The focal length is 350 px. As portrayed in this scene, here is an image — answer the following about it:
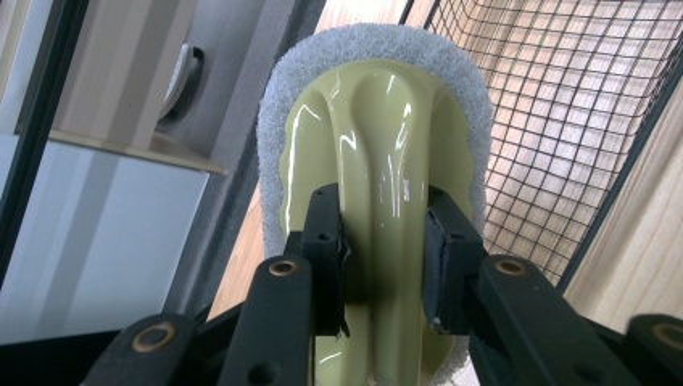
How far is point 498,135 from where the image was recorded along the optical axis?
282 mm

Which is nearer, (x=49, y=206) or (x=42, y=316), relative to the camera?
(x=49, y=206)

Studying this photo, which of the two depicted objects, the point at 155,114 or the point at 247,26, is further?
the point at 247,26

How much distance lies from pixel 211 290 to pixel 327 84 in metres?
1.590

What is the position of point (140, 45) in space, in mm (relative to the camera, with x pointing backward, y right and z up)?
(-1141, -661, 486)

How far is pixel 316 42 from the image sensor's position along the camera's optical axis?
100 mm

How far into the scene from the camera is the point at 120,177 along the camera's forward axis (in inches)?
46.22

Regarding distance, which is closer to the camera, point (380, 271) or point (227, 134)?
point (380, 271)

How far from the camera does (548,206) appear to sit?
0.254 meters

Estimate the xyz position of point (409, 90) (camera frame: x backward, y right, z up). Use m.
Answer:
(-0.085, 0.017, 0.025)

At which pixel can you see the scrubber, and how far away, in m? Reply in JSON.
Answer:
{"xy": [379, 137], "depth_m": 0.086}

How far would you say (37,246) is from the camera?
105.5cm

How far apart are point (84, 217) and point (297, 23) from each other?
1053 mm

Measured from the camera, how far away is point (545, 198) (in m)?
0.256

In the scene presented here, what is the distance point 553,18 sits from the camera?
269 mm

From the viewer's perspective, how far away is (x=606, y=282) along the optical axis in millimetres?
228

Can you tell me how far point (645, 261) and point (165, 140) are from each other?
1804 mm

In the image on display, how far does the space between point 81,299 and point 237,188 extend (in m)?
0.663
